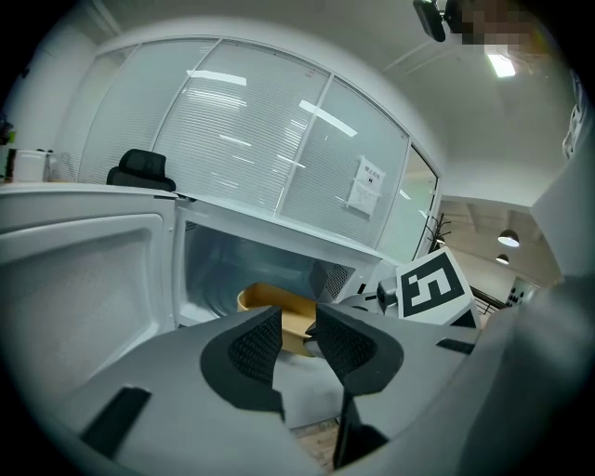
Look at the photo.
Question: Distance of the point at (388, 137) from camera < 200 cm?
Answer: Yes.

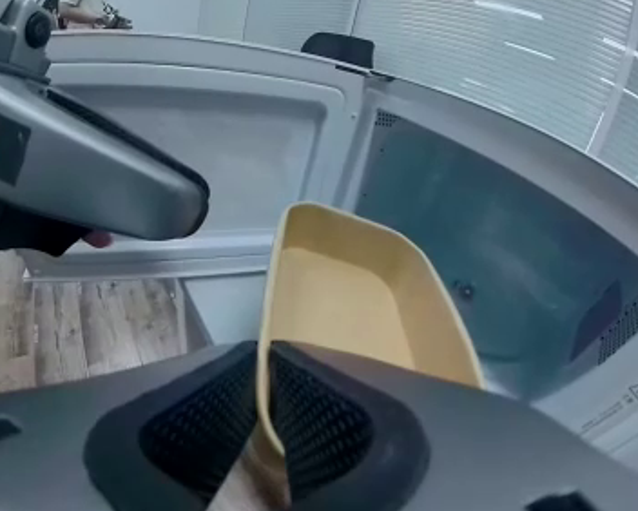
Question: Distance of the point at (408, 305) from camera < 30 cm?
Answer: Yes.

